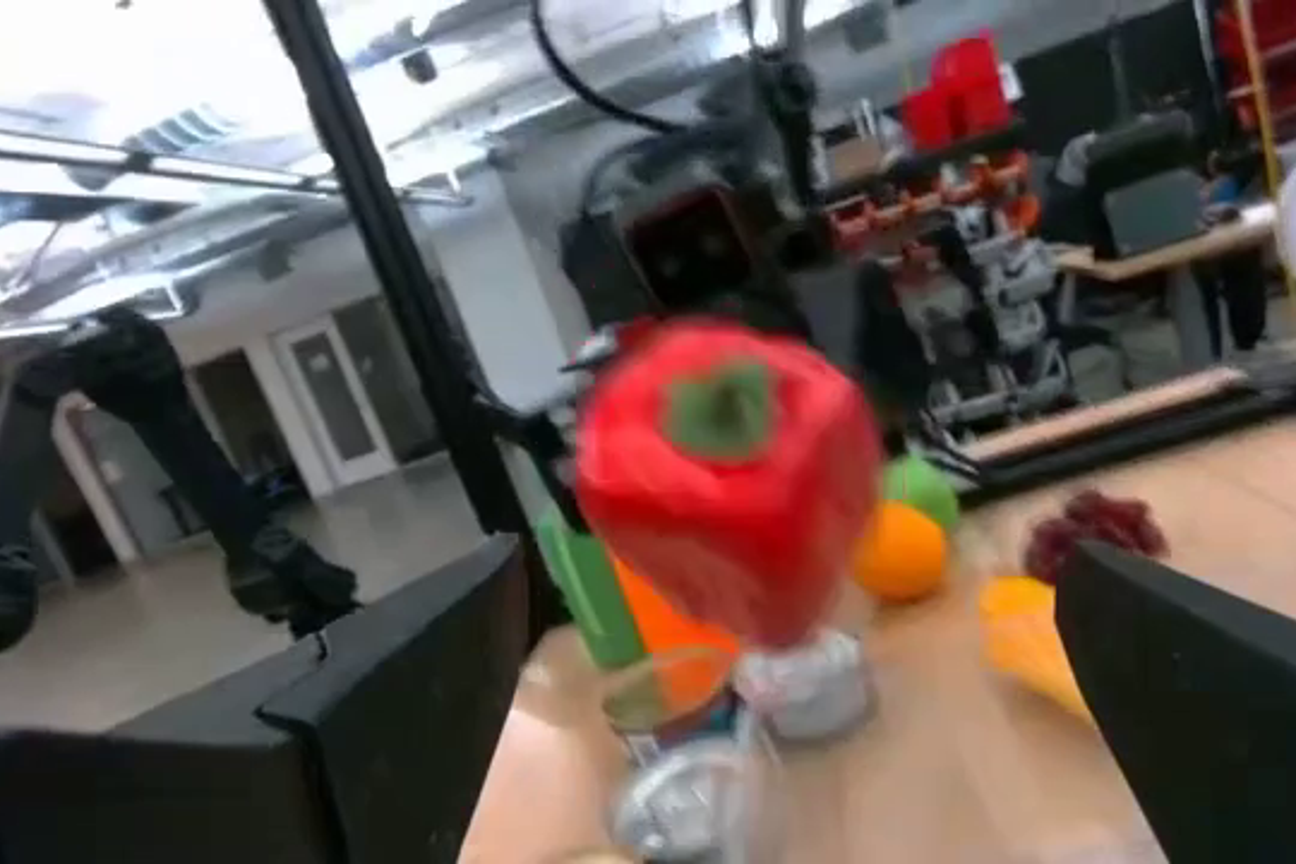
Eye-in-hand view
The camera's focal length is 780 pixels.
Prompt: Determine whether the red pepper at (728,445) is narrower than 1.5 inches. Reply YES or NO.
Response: NO

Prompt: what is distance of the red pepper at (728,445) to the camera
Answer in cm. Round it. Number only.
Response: 18

